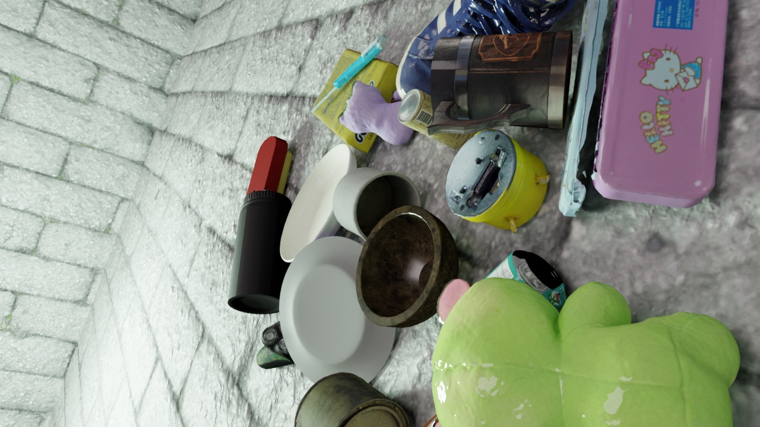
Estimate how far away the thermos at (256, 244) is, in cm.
85.4
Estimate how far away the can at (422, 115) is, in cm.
57.1
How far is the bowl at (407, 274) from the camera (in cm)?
54.5
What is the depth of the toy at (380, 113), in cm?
68.4
